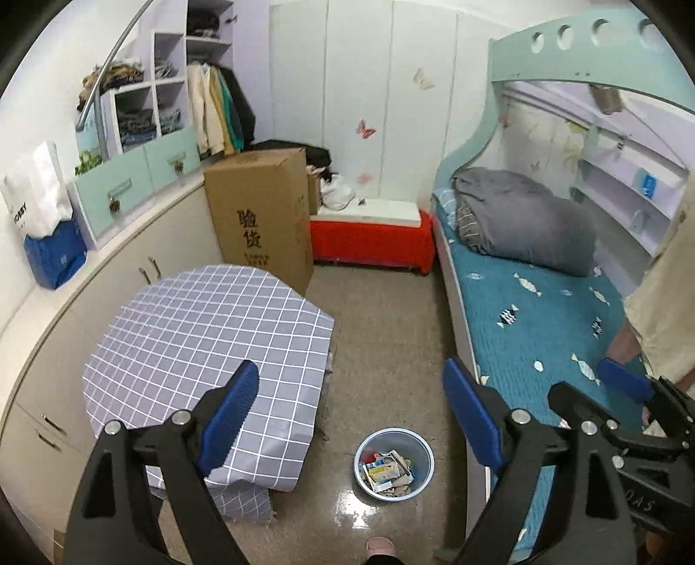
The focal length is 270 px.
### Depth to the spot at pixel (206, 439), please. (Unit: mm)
around 68mm

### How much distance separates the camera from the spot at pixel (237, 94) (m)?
around 1.203m

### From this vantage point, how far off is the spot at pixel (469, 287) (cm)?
around 105.4cm

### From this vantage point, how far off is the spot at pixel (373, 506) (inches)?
around 30.0in

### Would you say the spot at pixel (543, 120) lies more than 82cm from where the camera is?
yes

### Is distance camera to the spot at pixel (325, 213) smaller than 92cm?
no

